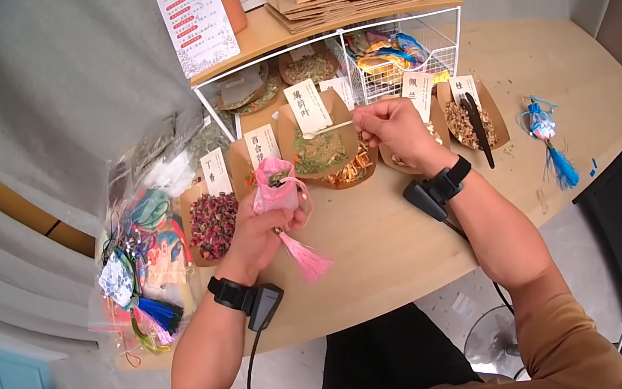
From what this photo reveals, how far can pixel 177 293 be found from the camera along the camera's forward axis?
0.387 meters

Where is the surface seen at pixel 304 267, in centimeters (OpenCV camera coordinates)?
(-1.0, 10.6, 37.5)

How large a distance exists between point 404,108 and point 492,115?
0.776 feet

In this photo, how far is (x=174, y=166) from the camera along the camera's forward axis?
51.8cm

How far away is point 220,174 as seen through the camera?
45.5 centimetres

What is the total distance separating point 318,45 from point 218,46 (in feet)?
1.002

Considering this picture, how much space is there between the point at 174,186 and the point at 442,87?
58.1 cm

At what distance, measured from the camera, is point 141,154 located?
20.00 inches

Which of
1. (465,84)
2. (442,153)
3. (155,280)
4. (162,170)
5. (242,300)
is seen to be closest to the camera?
(442,153)

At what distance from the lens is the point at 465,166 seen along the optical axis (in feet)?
0.949

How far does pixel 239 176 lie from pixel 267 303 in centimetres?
21.9

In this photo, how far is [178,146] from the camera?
503 mm

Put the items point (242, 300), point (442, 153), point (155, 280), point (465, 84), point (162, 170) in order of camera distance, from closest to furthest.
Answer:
point (442, 153)
point (242, 300)
point (155, 280)
point (465, 84)
point (162, 170)

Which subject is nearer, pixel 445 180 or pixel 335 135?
pixel 445 180

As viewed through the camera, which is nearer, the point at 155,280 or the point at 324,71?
the point at 155,280

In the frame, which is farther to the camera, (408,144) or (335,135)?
(335,135)

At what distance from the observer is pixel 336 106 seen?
44.2 cm

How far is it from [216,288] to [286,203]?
150mm

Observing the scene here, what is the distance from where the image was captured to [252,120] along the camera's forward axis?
1.674 ft

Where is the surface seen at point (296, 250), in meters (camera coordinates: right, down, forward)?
(-0.021, 0.082, 0.378)

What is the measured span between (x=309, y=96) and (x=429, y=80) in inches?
8.80

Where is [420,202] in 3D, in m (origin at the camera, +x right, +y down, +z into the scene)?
(0.153, 0.011, 0.345)

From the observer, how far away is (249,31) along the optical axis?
0.414 meters
